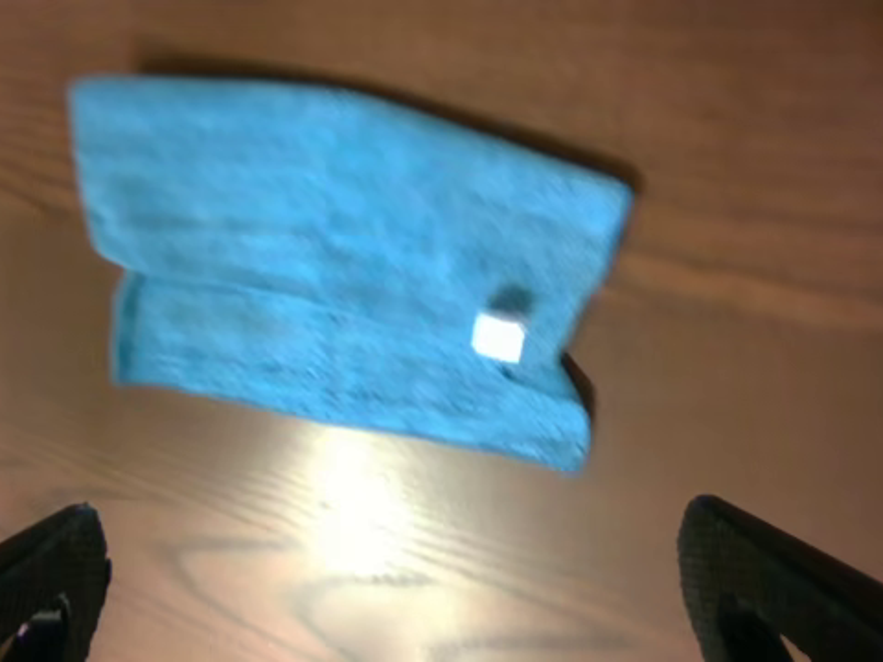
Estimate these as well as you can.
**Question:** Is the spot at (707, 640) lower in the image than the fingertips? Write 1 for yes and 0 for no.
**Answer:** 1

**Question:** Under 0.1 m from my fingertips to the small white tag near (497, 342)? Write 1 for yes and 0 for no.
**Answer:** 0

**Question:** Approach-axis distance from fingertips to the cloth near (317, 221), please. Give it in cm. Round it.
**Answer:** roughly 25 cm

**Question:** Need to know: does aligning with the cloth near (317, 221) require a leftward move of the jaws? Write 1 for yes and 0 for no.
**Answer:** 1

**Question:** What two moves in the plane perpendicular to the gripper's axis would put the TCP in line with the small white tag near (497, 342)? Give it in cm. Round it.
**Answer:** right: 6 cm, down: 6 cm

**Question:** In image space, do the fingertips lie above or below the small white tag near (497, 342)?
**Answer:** below

